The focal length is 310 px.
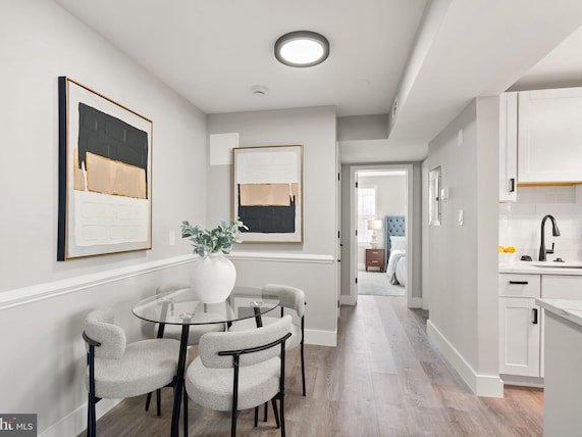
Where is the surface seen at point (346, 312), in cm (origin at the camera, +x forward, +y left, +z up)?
(448, -79, -135)

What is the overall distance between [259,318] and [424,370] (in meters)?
1.62

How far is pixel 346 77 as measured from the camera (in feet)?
8.82

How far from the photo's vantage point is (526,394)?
7.69 feet

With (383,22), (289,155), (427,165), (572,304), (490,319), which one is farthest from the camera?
(427,165)

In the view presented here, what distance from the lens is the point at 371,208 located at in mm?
8364

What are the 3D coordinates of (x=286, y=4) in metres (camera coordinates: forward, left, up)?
(1.81, 0.02, 1.23)

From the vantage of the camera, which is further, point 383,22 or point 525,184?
point 525,184

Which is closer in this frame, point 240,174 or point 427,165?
point 240,174

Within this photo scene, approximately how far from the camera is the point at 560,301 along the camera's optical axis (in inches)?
51.3

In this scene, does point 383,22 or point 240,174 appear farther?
point 240,174

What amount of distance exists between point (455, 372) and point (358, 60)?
8.83 feet

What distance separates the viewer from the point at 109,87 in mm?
2198

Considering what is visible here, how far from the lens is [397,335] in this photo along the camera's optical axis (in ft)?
11.7

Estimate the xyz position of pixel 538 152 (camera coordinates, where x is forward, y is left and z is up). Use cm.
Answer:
(251, -199, 53)

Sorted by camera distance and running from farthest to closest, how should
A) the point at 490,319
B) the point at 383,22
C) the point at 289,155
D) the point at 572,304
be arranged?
the point at 289,155, the point at 490,319, the point at 383,22, the point at 572,304

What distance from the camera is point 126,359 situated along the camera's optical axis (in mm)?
1770

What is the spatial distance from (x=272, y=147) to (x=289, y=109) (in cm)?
46

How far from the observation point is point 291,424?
6.50 feet

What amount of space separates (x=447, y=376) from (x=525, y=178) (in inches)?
68.6

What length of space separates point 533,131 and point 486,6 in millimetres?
1628

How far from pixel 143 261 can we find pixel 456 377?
107 inches

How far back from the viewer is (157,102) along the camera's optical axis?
2732 mm
